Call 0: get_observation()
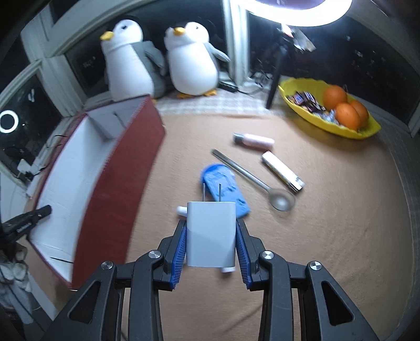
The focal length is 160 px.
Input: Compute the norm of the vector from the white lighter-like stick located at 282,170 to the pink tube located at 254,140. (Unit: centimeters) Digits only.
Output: 7.2
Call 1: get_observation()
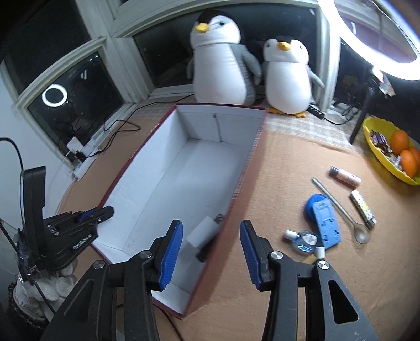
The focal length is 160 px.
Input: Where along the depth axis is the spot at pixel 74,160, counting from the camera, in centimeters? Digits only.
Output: 42.5
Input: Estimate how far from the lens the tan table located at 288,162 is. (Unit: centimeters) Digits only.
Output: 29.2
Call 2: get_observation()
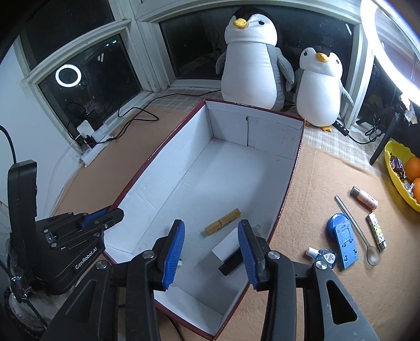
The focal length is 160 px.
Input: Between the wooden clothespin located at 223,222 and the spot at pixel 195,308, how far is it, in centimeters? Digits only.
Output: 13.4
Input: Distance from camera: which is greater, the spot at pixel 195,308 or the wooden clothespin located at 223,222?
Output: wooden clothespin located at 223,222
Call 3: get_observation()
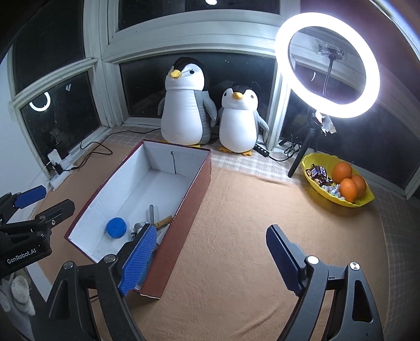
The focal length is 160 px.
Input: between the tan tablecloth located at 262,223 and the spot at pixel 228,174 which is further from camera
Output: spot at pixel 228,174
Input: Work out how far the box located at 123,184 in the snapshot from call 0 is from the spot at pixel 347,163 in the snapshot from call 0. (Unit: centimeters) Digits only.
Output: 40.4
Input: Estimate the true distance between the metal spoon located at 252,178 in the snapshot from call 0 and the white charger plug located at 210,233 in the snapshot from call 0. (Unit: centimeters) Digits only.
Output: 15.6
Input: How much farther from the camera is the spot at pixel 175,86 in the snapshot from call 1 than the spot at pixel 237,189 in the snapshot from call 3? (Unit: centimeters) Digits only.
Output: 15.5
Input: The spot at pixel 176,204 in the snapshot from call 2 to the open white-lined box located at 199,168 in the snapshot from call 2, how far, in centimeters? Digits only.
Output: 8.6
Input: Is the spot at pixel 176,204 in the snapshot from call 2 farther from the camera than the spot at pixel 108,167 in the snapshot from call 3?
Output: no
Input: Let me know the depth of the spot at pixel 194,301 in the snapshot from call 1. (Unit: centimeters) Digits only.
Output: 12.5
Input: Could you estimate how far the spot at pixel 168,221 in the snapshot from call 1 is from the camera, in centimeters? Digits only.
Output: 27.6
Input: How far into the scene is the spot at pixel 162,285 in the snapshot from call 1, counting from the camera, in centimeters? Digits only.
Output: 6.4
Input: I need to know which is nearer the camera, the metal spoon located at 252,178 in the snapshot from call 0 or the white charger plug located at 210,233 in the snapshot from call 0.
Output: white charger plug
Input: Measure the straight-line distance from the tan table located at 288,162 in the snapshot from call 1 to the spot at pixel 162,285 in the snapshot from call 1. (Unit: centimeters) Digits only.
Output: 30.1
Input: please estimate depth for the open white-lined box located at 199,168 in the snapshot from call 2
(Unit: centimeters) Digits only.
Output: 31.9
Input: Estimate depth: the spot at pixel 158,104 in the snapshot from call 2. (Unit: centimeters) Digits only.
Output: 52.5
